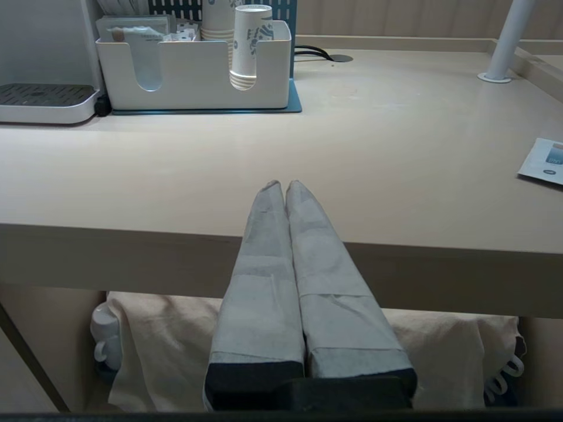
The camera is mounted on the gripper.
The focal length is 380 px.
How far does the surface at (x=71, y=80) lie from the point of view of this shot? A rough figure will do. Tell me briefly.

60cm from the camera.

At what distance from the camera does the surface at (x=95, y=156) appear? A rough figure will do. Tell me briefly.

It's 48cm away.

distance from the surface at (x=70, y=254) to the surface at (x=396, y=193)? A rough figure will do. Tell me briefly.

I get 36cm.

Which of these two is further from the camera: the surface at (x=70, y=254), the surface at (x=518, y=322)? Tell me briefly.

The surface at (x=518, y=322) lies farther out.

Camera-wise, the surface at (x=396, y=193) or the surface at (x=460, y=112), which is closer? Tell me briefly.

Closer: the surface at (x=396, y=193)

In this picture, how far from the camera is the surface at (x=431, y=25)? A rough figure will do. Tell me briefly.

Looks like 90cm.

How long would a straight line from the surface at (x=431, y=25) to the surface at (x=95, y=156) be? A rough figure will do. Tell me briefly.

About 81cm, straight-line.

